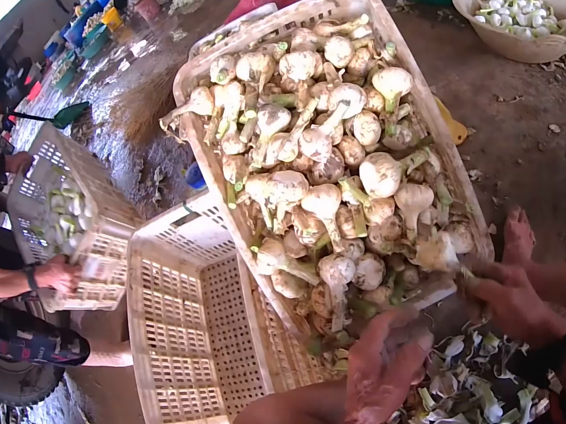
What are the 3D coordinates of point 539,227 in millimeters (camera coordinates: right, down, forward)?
(625, 49, 590)

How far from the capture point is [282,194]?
405mm

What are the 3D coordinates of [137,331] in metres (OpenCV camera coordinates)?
(-0.356, 0.272, 0.644)

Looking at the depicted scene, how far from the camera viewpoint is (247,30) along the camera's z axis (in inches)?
16.96

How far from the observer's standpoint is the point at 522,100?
2.370ft

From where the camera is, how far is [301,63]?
404mm

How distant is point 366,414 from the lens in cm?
24.2

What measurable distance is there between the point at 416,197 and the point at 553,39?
78.5 cm

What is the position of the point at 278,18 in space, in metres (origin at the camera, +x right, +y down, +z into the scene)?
(-0.025, -0.294, 0.424)

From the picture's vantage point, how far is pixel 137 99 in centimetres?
159.4

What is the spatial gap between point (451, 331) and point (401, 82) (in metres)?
0.560

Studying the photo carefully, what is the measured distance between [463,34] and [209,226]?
1128 mm

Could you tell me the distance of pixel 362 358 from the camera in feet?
0.895

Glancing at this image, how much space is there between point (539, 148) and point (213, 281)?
1.042m

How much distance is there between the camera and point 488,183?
690 mm

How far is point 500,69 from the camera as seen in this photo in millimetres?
784
